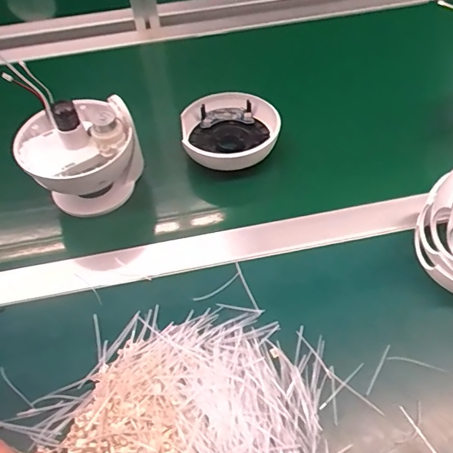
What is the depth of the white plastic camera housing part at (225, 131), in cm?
53.7
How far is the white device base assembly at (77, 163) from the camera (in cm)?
47.8
